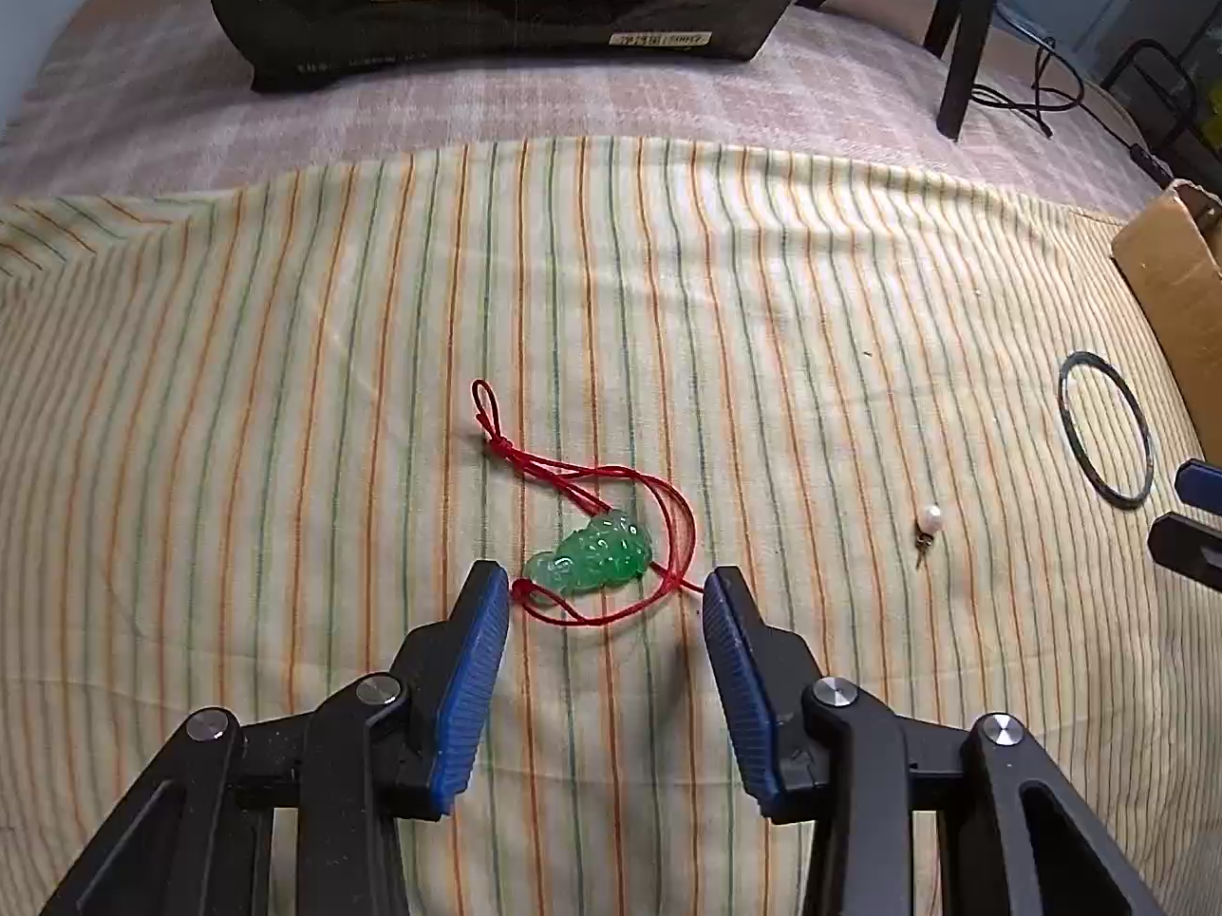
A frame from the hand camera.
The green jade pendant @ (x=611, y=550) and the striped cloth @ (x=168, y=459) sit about 12 cm from each other.
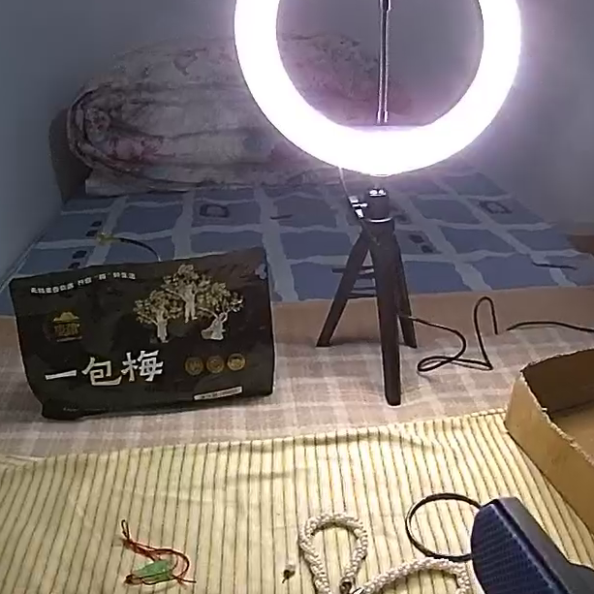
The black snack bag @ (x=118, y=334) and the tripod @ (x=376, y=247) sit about 26 cm from each other.
